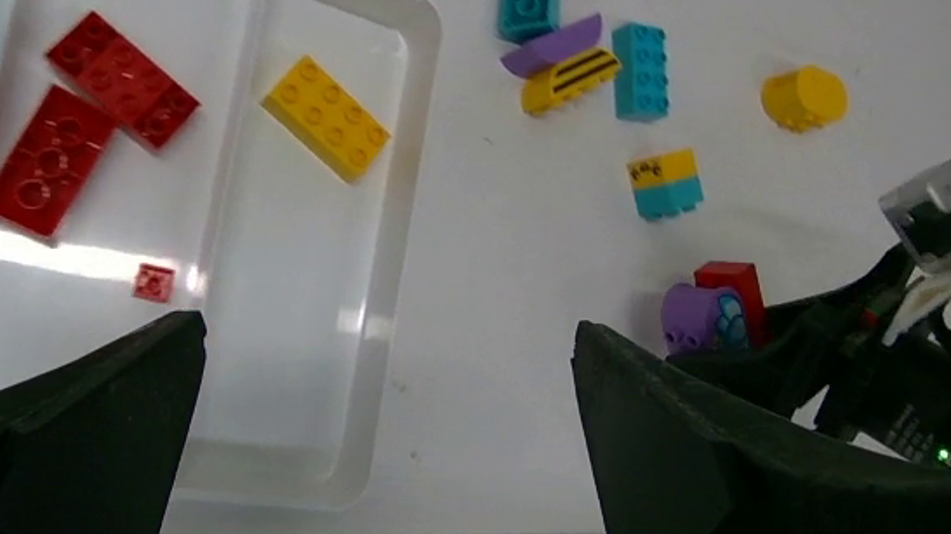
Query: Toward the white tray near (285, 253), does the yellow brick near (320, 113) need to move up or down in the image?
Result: Down.
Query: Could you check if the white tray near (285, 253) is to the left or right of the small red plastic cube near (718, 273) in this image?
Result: Left.
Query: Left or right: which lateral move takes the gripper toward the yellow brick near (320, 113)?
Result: Left.
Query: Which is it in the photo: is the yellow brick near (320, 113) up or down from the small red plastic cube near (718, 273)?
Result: Up.
